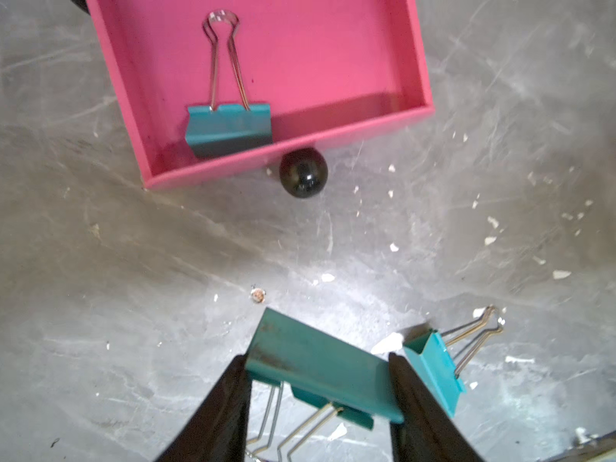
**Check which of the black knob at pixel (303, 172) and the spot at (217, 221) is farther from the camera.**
The spot at (217, 221).

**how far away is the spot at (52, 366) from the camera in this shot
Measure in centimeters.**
17.3 centimeters.

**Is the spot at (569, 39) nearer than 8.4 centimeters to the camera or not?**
Nope.

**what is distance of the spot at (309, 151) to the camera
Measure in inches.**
6.0 inches.

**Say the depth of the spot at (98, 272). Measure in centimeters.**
17.4 centimeters.

